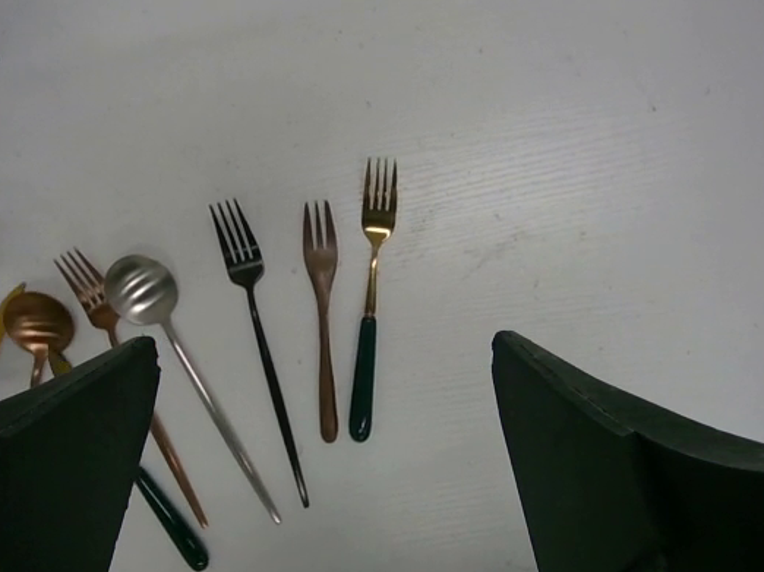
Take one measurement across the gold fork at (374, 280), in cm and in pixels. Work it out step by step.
Physical size ≈ 19.1 cm
Edge pixels: (364, 440), (382, 161)
Size in pixels = √((382 − 364)² + (440 − 161)²) = 280 px
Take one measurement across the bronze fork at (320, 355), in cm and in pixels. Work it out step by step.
Physical size ≈ 15.2 cm
Edge pixels: (320, 212), (320, 433)
Size in pixels = 433 − 212 = 221 px
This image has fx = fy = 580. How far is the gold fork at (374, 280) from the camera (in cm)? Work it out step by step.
Depth = focal length × physical size ÷ size in pixels = 580 × 19.1 ÷ 280 = 39.6 cm
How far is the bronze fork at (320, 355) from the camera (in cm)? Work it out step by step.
Depth = focal length × physical size ÷ size in pixels = 580 × 15.2 ÷ 221 = 39.9 cm
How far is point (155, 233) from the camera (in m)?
0.422
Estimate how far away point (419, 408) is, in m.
0.388
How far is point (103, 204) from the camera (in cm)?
42.9
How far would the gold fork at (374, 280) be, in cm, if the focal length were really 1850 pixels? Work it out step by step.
Depth = focal length × physical size ÷ size in pixels = 1850 × 19.1 ÷ 280 = 126.2 cm
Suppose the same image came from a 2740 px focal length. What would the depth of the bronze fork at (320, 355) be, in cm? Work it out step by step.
Depth = focal length × physical size ÷ size in pixels = 2740 × 15.2 ÷ 221 = 188.5 cm
